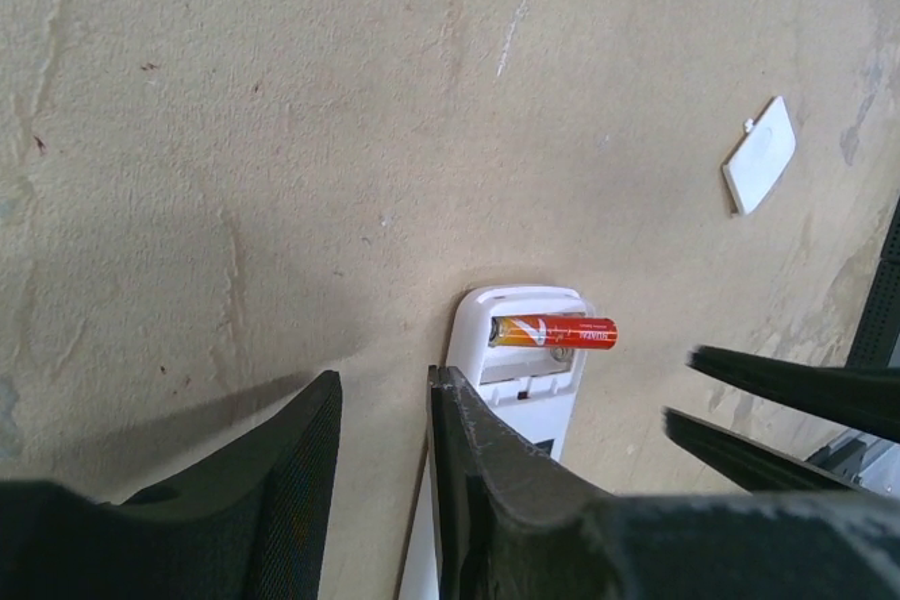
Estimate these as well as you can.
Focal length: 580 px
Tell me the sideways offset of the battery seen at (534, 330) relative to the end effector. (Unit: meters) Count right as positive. 0.042
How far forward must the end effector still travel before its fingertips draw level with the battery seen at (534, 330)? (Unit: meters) 0.026
